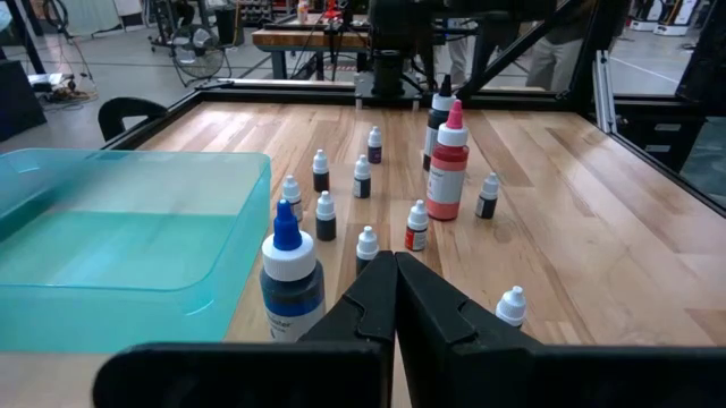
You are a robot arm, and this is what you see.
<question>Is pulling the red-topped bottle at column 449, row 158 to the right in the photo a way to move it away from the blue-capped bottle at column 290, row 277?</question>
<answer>yes</answer>
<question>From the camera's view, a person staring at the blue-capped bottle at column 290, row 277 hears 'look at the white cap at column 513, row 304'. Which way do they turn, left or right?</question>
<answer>right</answer>
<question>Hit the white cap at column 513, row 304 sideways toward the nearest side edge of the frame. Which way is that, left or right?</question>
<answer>right</answer>
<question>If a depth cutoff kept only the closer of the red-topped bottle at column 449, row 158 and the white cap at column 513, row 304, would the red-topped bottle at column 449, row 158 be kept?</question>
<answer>no</answer>
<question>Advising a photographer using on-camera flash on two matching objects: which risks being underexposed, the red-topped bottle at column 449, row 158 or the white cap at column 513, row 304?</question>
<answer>the red-topped bottle</answer>
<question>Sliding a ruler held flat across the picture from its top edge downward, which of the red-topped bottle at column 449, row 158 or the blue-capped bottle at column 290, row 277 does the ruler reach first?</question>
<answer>the red-topped bottle</answer>
